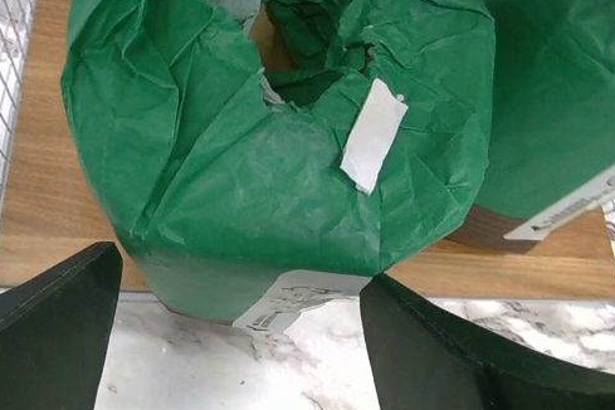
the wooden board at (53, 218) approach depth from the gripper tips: 5cm
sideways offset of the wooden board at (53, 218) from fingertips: 8cm to the left
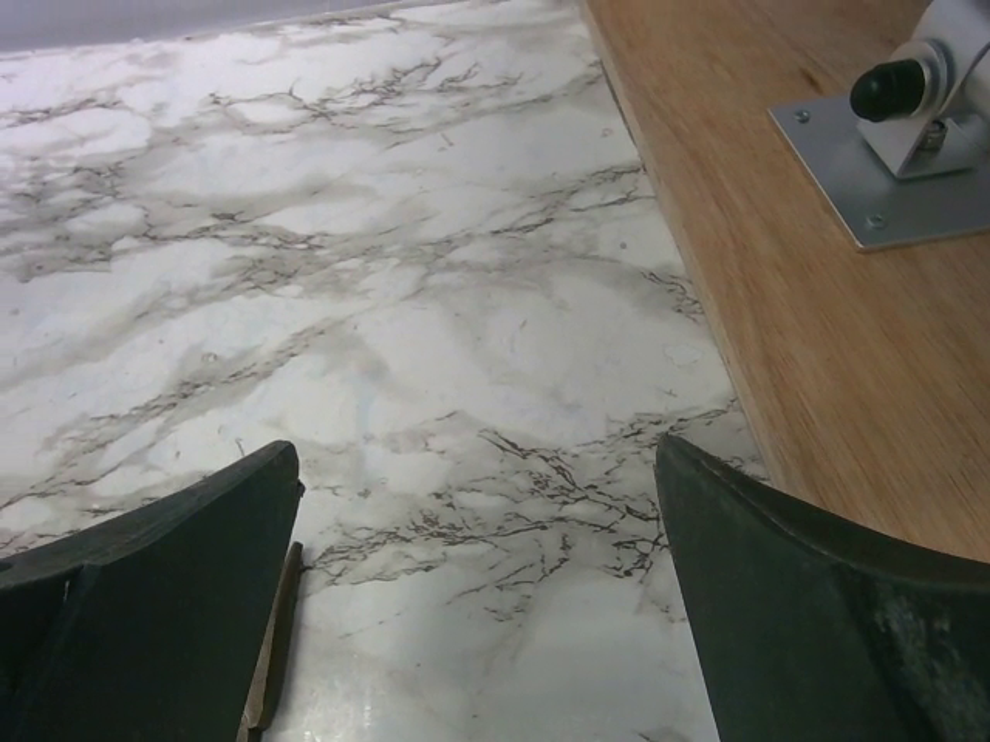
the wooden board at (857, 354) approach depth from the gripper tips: 7cm
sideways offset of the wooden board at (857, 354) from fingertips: 14cm to the right
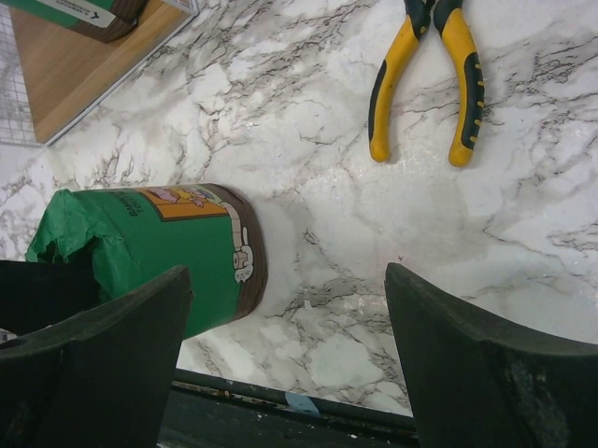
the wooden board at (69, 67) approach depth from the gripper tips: 31cm
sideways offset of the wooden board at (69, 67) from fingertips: 25cm to the left
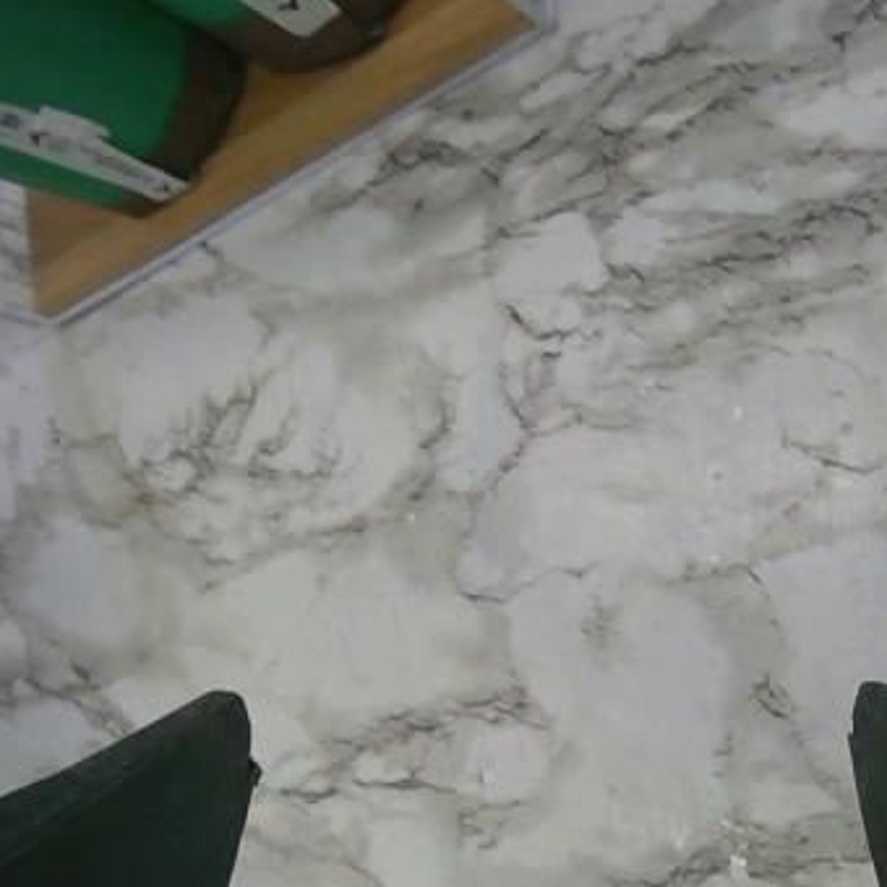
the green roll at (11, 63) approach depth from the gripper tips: 27cm
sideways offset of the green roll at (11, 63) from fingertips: 18cm to the left
